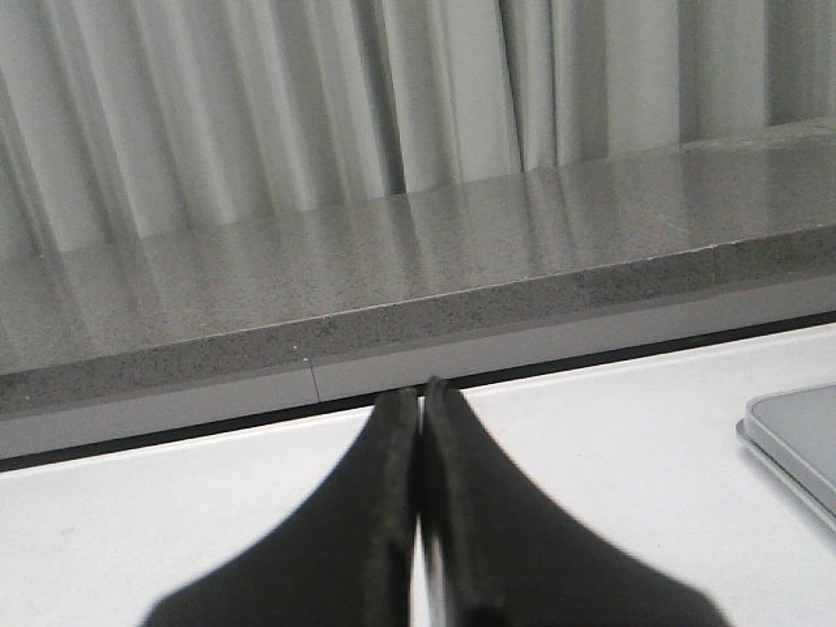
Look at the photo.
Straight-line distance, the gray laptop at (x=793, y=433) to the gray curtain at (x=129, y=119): 1.08 meters.
